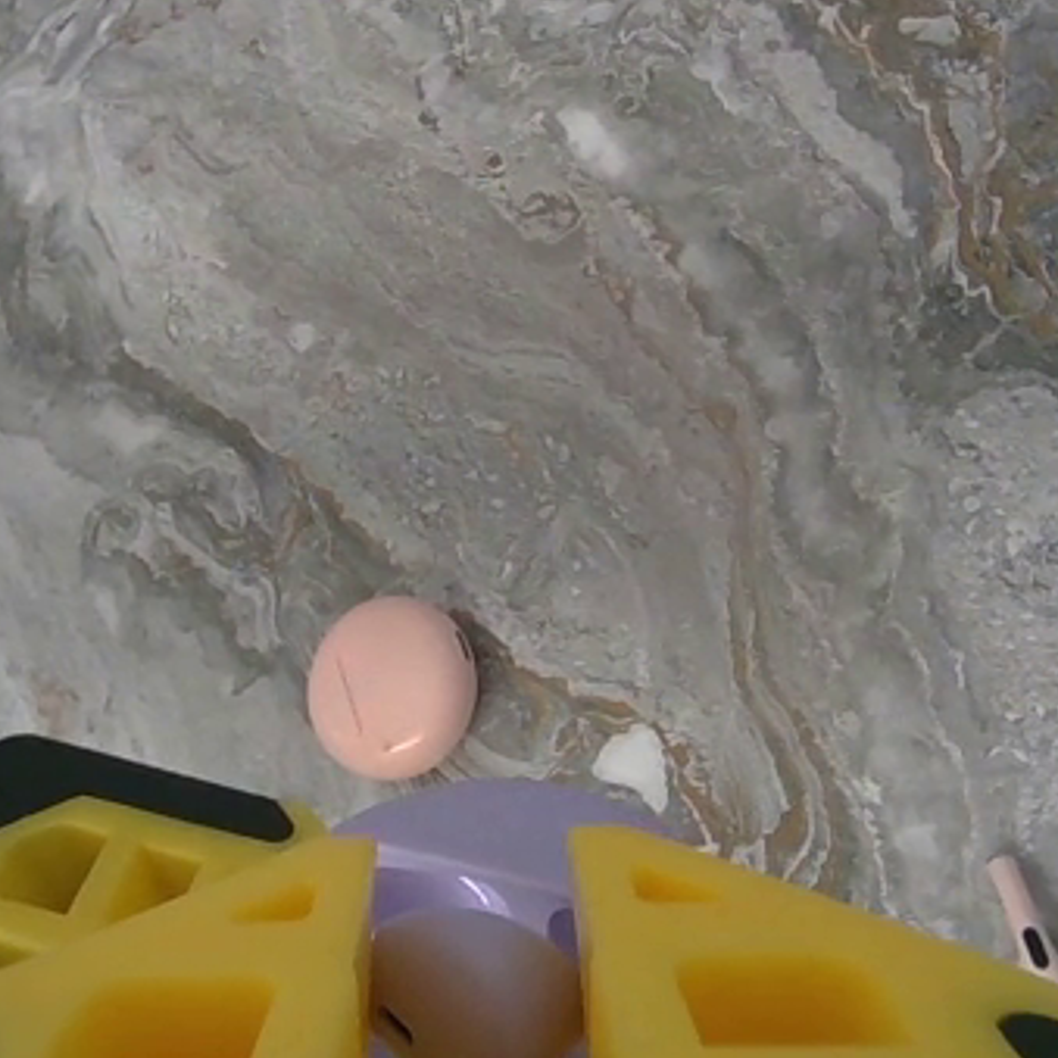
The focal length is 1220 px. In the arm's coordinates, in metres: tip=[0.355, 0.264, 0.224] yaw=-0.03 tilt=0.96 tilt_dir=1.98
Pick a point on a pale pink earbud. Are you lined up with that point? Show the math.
Pale pink earbud: at (1018, 919)
Where the gripper would land if lowered straight down: (488, 890)
Offset right in the picture ≈ 0.009 m
Offset up in the picture ≈ -0.003 m
Picture right, in the arm's axes = (cos(yaw), sin(yaw)) = (cos(-0.03), sin(-0.03)) = (1.000, -0.030)
Picture up, in the arm's axes = (-sin(yaw), cos(yaw)) = (0.030, 1.000)
Move = offset right * picture right + offset up * picture up = 0.009 * (1.000, -0.030) + (-0.003) * (0.030, 1.000) = (0.009, -0.003) m
New position = tip + move = (0.355, 0.264) + (0.009, -0.003) = (0.364, 0.261) m
Length of the move = sqrt(0.009^2 + (-0.003)^2) = 0.009 m
Lined up (within 0.02 m)? 0.009 < 0.02, so yes
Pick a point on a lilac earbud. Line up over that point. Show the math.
Lilac earbud: at (472, 1006)
Where the gripper would land if lowered straight down: (488, 890)
Offset right in the picture ≈ -0.001 m
Offset up in the picture ≈ -0.008 m
Picture right, in the arm's axes = (cos(yaw), sin(yaw)) = (cos(-0.03), sin(-0.03)) = (1.000, -0.030)
Picture up, in the arm's axes = (-sin(yaw), cos(yaw)) = (0.030, 1.000)
Move = offset right * picture right + offset up * picture up = -0.001 * (1.000, -0.030) + (-0.008) * (0.030, 1.000) = (-0.001, -0.008) m
New position = tip + move = (0.355, 0.264) + (-0.001, -0.008) = (0.354, 0.256) m
Length of the move = sqrt((-0.001)^2 + (-0.008)^2) = 0.008 m
Lined up to begin with (within 0.02 m)? 0.008 < 0.02, so yes
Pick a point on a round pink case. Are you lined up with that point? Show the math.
Round pink case: at (388, 685)
Where the gripper would land if lowered straight down: (488, 890)
Offset right in the picture ≈ -0.135 m
Offset up in the picture ≈ 0.059 m
Picture right, in the arm's axes = (cos(yaw), sin(yaw)) = (cos(-0.03), sin(-0.03)) = (1.000, -0.030)
Picture up, in the arm's axes = (-sin(yaw), cos(yaw)) = (0.030, 1.000)
Move = offset right * picture right + offset up * picture up = -0.135 * (1.000, -0.030) + 0.059 * (0.030, 1.000) = (-0.133, 0.063) m
New position = tip + move = (0.355, 0.264) + (-0.133, 0.063) = (0.222, 0.327) m
Length of the move = sqrt((-0.133)^2 + 0.063^2) = 0.147 m
Lined up (within 0.02 m)? 0.147 >= 0.02, so no
